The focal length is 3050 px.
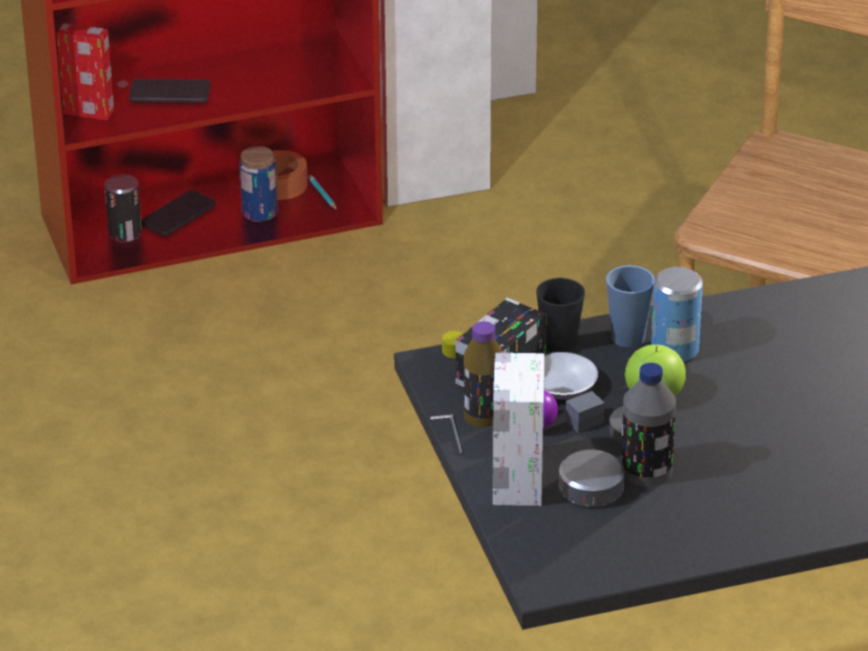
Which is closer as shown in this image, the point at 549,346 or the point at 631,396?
the point at 631,396

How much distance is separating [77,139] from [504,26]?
1.06 meters

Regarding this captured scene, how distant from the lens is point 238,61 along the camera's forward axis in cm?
598.0

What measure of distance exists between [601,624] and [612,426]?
1.09m

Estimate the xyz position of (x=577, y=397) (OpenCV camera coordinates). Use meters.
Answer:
(0.193, 0.097, 4.103)

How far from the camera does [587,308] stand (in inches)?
230.08

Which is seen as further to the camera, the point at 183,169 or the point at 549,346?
the point at 183,169

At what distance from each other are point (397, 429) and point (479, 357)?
1507mm

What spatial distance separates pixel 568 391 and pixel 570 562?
0.35 m

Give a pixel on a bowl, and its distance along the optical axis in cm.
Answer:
(568, 375), 419.4 cm

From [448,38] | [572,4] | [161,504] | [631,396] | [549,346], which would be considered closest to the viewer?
[631,396]

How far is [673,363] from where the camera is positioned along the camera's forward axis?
4.11 m

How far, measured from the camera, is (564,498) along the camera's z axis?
13.071ft

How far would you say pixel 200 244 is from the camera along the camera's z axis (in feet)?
19.70

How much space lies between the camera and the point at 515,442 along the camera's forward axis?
3911mm

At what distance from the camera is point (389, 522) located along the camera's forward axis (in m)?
5.33

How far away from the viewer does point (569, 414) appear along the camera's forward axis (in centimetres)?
410.2

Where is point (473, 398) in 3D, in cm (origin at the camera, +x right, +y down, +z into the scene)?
(5.3, 9.7, 408.4)
